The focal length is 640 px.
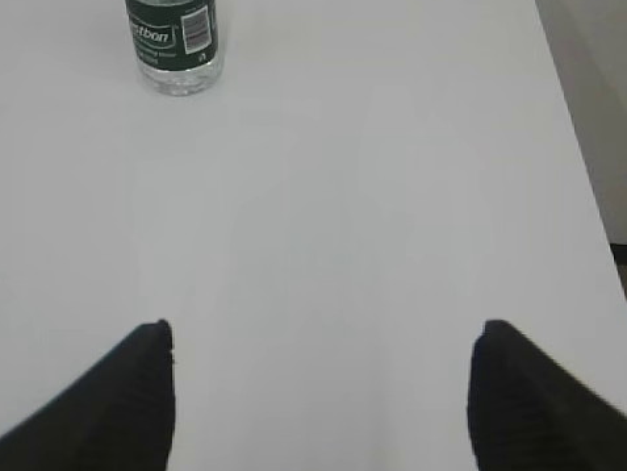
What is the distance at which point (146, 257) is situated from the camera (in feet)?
1.275

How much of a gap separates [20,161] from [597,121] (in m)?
0.825

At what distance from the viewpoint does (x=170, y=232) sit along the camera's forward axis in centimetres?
39.9

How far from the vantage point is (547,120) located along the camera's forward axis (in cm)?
47.0

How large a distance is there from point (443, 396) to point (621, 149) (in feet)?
2.672

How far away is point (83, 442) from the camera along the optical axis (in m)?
0.081

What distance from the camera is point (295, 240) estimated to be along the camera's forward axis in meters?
0.401

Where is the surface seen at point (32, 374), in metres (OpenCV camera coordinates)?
(-0.146, 0.072, 0.345)

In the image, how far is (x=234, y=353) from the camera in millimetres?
356

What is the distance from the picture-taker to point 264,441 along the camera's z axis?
33.1 centimetres

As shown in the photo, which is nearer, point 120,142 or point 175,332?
point 175,332

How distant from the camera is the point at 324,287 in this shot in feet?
1.254

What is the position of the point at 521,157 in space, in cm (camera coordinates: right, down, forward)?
(14.5, -5.5, 44.8)

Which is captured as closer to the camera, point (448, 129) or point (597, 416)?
point (597, 416)

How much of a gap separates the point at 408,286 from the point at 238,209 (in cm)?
11.7

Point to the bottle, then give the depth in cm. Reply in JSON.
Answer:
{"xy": [170, 11], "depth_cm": 40.3}

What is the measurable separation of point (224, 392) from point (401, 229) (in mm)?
149

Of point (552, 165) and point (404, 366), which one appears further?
point (552, 165)
